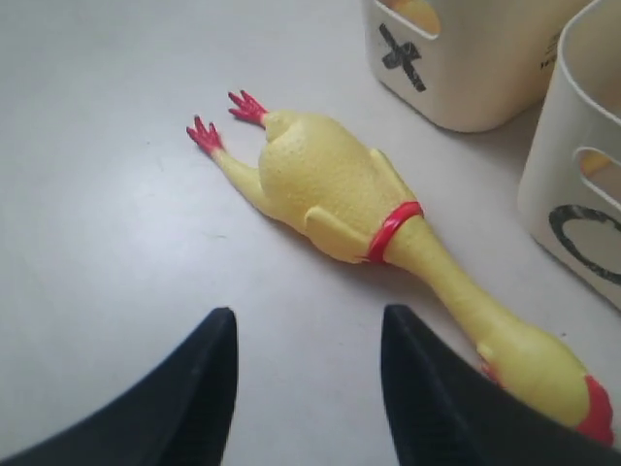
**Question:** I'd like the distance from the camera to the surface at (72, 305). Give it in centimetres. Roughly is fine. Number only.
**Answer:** 37

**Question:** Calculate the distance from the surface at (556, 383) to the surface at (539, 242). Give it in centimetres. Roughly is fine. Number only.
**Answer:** 12

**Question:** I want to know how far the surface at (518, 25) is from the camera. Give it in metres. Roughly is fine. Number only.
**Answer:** 0.30

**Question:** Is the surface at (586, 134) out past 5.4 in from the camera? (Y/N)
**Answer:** Y

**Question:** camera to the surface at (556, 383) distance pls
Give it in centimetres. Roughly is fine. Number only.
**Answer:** 25

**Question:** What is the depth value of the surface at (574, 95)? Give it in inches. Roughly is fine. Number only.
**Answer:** 9

